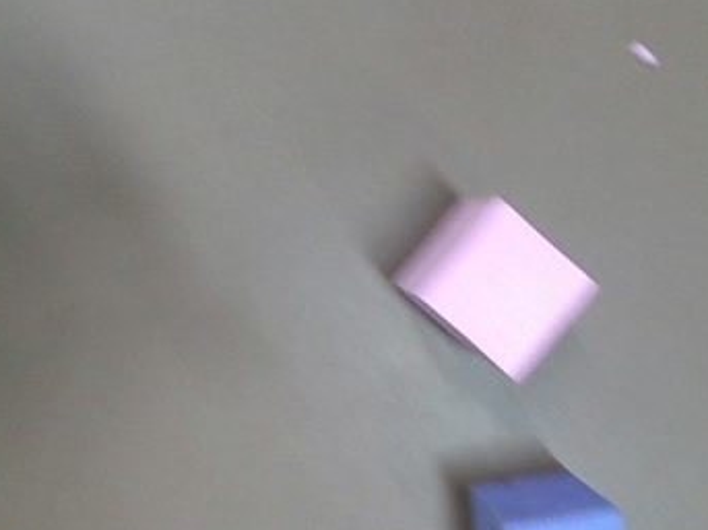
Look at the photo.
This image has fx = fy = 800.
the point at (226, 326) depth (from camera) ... 41.9 centimeters
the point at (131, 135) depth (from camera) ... 40.8 centimeters
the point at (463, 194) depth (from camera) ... 43.6 centimeters
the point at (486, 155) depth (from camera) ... 43.7 centimeters
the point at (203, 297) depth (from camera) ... 41.7 centimeters
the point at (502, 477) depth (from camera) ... 44.5 centimeters
